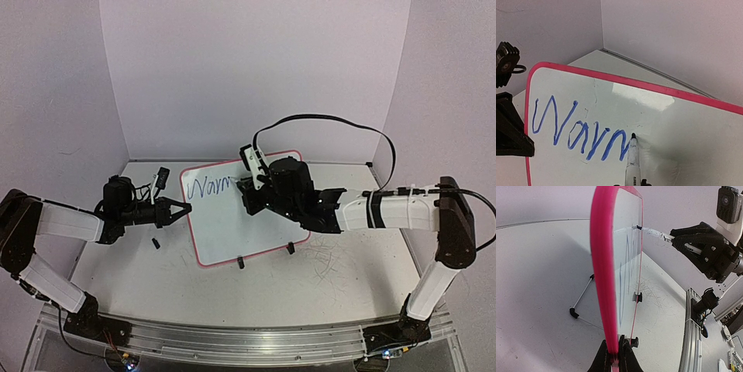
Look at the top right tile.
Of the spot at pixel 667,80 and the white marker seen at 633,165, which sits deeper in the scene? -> the spot at pixel 667,80
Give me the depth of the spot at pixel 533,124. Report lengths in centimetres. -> 18.1 centimetres
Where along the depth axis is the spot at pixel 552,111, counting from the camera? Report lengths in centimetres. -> 16.9 centimetres
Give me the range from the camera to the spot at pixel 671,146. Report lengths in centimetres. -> 13.0 centimetres
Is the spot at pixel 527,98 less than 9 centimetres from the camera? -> no
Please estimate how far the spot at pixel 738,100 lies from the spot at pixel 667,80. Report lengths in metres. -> 0.240 metres
